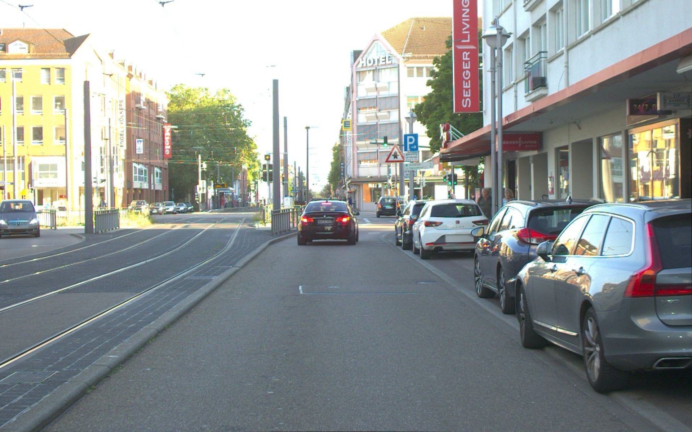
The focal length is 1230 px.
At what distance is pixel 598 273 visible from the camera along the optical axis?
9.80 meters

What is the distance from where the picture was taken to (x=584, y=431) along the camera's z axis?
834cm

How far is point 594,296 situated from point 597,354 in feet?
2.58

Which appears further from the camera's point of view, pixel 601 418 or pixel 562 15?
pixel 562 15

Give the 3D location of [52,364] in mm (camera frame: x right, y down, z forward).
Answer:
(-2571, 1337, 10897)

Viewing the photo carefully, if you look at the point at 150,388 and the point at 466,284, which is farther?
the point at 466,284

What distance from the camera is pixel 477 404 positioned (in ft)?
30.4

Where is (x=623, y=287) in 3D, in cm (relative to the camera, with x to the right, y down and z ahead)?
(201, 54, 888)

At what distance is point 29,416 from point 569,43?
2921 centimetres

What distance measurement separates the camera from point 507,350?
41.2 feet

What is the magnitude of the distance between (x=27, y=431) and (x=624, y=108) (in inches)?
834

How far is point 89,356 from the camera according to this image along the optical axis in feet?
37.7

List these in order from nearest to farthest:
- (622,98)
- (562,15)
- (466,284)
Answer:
(466,284) < (622,98) < (562,15)

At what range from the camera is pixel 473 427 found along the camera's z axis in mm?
8282

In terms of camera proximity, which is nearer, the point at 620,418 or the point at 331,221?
the point at 620,418

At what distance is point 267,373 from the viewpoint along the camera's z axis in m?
11.0

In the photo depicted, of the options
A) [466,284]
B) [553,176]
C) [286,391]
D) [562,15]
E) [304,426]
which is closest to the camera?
[304,426]

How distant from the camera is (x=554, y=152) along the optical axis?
121 feet

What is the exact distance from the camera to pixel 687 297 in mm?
8641

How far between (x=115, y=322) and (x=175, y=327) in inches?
33.9

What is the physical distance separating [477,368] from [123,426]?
388cm

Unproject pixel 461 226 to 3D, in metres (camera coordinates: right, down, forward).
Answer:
(2.81, 0.35, 29.50)

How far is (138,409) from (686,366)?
3914mm
